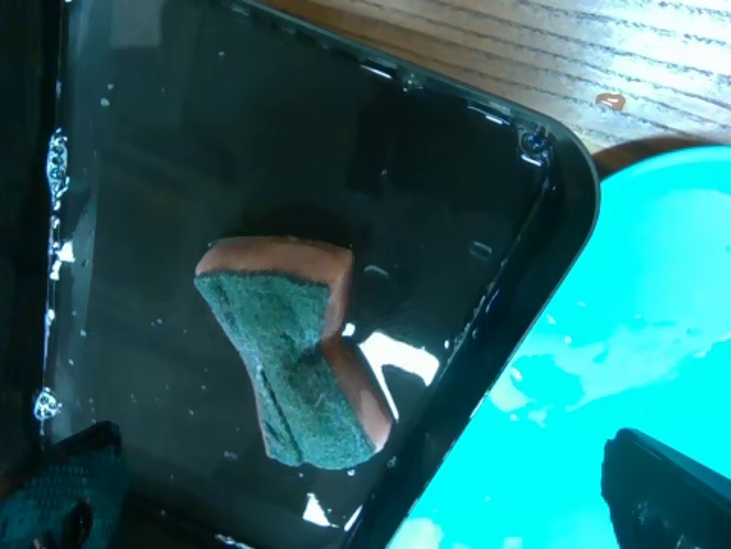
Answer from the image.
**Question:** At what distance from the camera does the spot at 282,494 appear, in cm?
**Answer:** 24.9cm.

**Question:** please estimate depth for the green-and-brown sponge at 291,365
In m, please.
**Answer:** 0.184m.

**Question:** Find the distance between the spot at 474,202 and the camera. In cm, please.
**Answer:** 16.6cm.

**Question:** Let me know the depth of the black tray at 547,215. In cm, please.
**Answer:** 15.7cm.

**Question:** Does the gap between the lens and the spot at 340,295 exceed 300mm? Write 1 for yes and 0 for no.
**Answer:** 0

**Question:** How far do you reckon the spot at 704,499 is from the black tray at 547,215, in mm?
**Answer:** 103mm.

